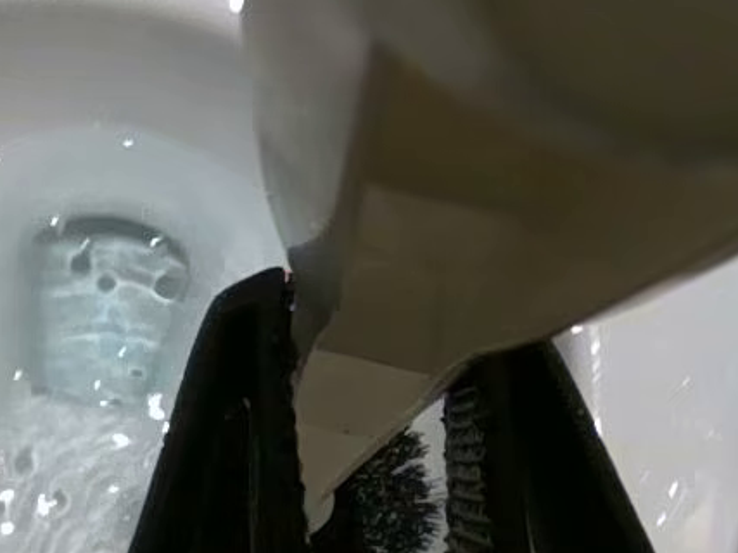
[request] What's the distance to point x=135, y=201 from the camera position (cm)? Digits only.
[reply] 44.0
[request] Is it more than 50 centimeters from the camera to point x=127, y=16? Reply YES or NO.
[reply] NO
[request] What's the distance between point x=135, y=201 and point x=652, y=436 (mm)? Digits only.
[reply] 234
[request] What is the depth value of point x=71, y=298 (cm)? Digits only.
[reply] 45.7
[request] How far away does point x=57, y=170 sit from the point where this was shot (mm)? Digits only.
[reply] 422
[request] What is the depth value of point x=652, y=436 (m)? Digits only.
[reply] 0.289
